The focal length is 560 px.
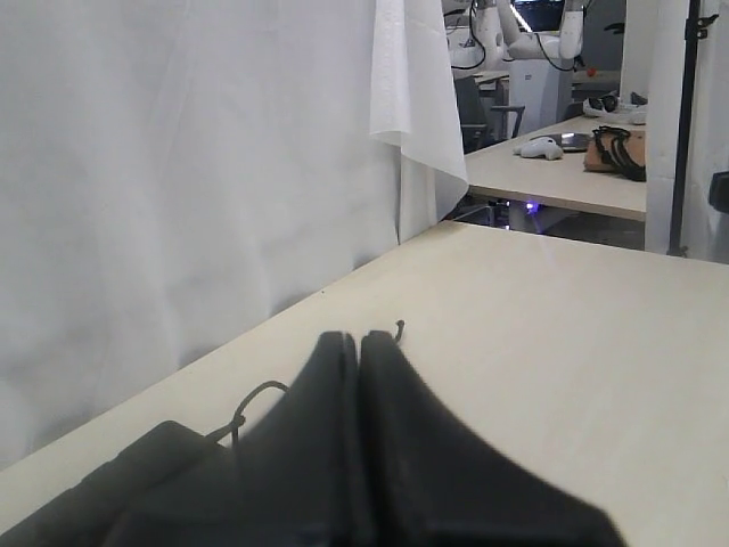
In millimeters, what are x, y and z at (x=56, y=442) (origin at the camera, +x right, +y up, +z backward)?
(-367, -233, -680)

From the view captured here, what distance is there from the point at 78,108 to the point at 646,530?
71.9cm

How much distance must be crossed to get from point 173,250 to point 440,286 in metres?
0.46

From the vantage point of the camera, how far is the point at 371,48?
105.1cm

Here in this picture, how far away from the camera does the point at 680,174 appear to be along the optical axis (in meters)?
1.12

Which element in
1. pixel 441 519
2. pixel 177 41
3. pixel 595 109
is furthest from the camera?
pixel 595 109

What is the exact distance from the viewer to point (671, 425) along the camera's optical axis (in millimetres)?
622

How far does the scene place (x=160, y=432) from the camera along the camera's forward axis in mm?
571

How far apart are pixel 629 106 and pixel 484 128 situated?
2.605 ft

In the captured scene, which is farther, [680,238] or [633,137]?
[633,137]

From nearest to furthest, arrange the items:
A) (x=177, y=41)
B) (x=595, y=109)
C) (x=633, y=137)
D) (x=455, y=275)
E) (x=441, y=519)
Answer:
(x=441, y=519) < (x=177, y=41) < (x=455, y=275) < (x=633, y=137) < (x=595, y=109)

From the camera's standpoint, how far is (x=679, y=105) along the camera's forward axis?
3.524 ft

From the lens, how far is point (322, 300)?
985 millimetres

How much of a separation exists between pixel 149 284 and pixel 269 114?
314mm

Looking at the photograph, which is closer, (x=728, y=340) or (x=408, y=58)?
(x=728, y=340)

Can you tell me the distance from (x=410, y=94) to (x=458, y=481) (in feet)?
3.74

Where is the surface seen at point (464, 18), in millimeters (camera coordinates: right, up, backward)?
(500, 1132, -2788)

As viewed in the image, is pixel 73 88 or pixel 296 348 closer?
pixel 73 88

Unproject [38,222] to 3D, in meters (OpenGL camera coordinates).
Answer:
(-0.362, 0.028, -0.631)

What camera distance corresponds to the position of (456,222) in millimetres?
1322

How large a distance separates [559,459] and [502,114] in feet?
9.89

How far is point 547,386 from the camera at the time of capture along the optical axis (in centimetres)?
70.4

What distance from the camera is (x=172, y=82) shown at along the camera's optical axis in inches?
28.83
